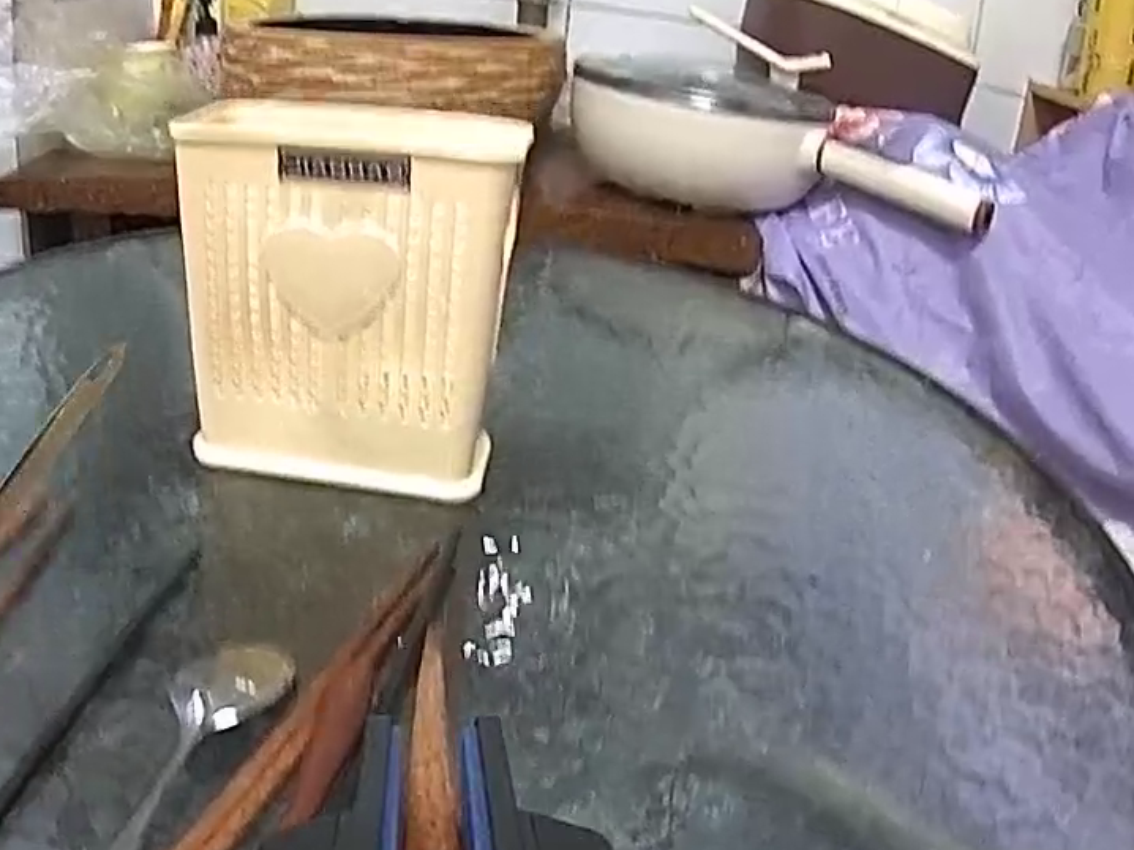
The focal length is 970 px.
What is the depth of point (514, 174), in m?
0.360
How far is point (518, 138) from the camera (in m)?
0.395
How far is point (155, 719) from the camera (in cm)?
30.9
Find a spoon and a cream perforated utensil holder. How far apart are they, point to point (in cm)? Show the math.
Spoon: at (237, 683), depth ~ 31.2 cm
Cream perforated utensil holder: at (343, 240), depth ~ 38.1 cm
Offset across the image ~ 16.6 cm
Depth offset = 38.1 - 31.2 = 6.9 cm
Straight-line distance = sqrt(offset across the image**2 + depth offset**2) = sqrt(16.6**2 + 6.9**2) = 18.0 cm
